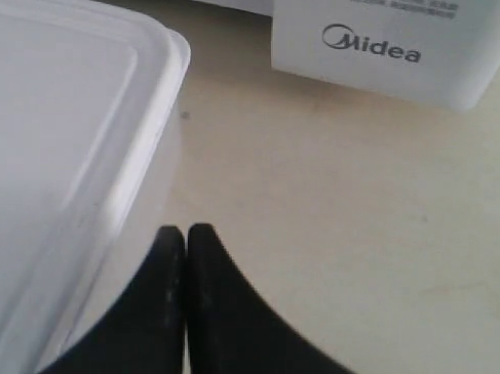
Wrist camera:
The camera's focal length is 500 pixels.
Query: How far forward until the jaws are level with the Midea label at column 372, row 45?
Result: 3.6 inches
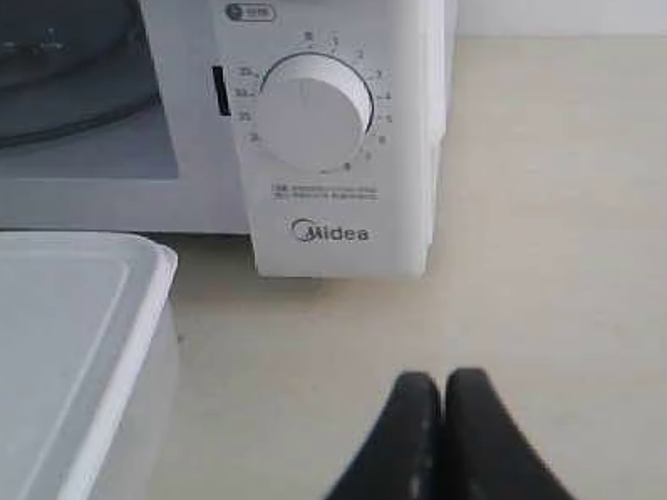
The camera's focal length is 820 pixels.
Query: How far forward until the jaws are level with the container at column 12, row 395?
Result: 5.7 inches
